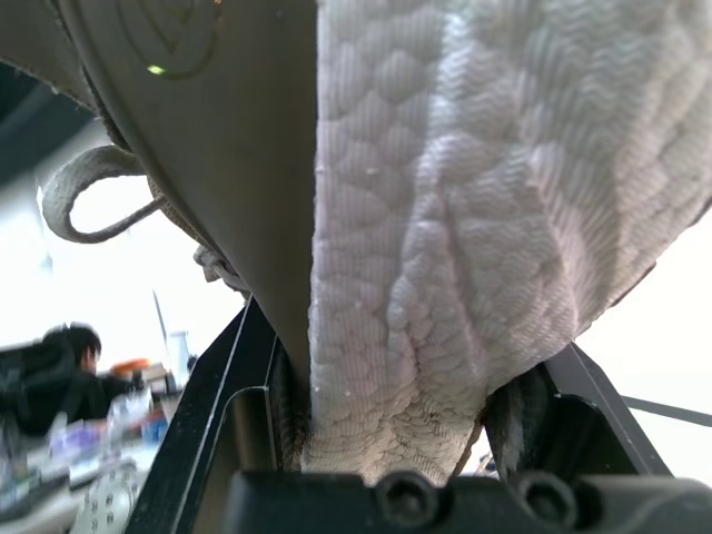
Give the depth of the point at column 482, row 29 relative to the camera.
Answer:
I'd say 0.049 meters.
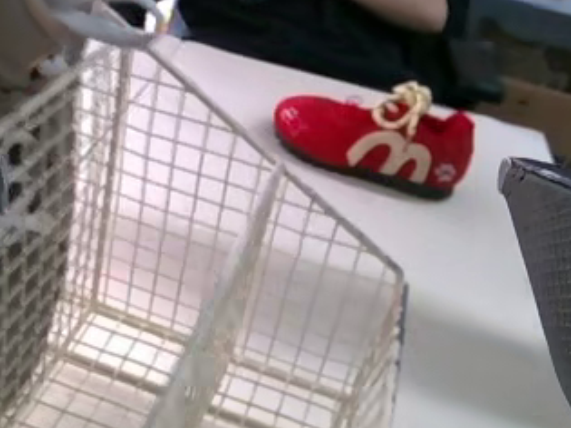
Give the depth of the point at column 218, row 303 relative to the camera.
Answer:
I'd say 0.224 meters.
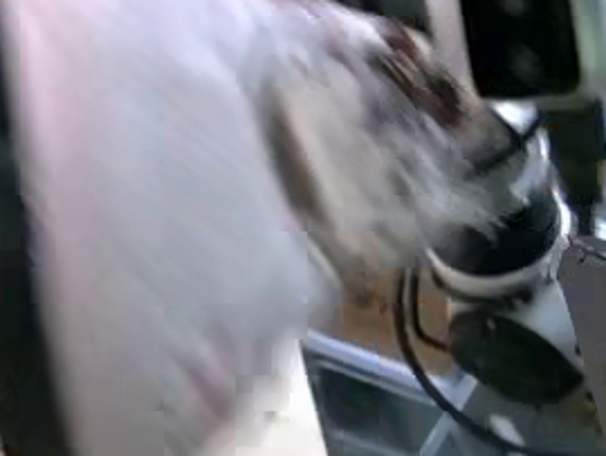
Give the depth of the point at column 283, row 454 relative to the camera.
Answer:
I'd say 0.572 meters.
